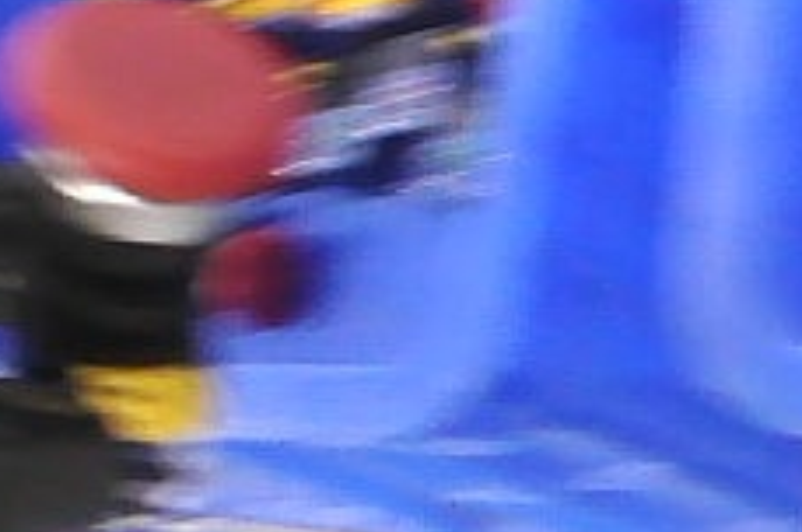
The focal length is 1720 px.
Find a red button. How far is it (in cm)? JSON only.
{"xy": [169, 99], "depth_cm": 21.7}
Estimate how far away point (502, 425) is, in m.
0.34
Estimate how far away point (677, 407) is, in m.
0.38
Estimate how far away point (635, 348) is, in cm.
36.6
